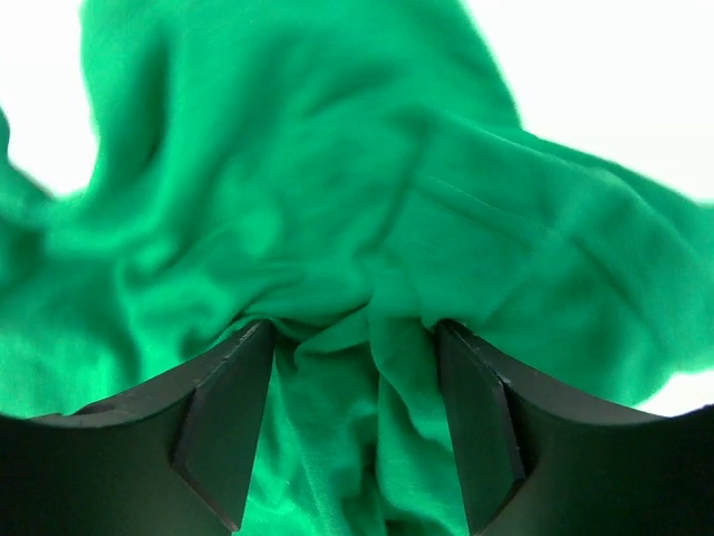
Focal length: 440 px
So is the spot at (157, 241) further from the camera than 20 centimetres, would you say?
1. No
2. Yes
1
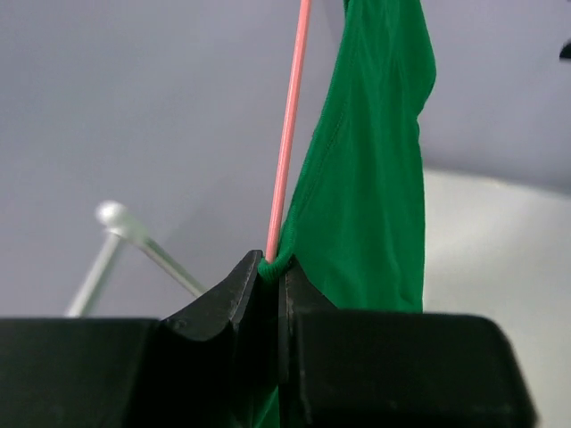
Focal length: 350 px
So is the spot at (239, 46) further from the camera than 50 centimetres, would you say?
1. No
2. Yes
2
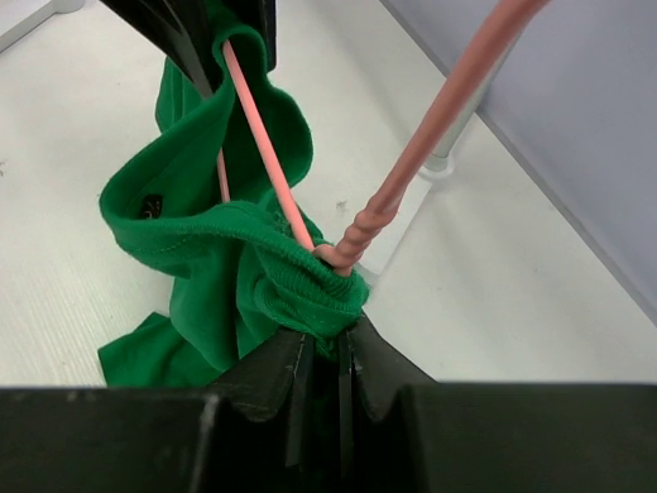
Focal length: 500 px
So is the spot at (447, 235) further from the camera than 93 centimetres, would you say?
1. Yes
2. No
2
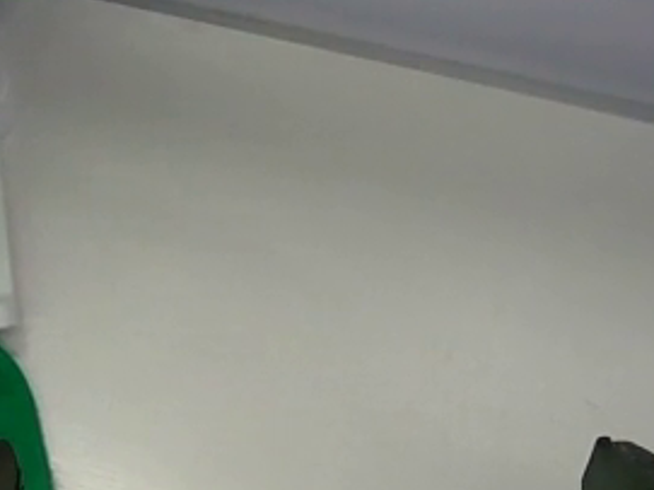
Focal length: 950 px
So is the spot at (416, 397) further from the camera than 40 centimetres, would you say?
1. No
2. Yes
2
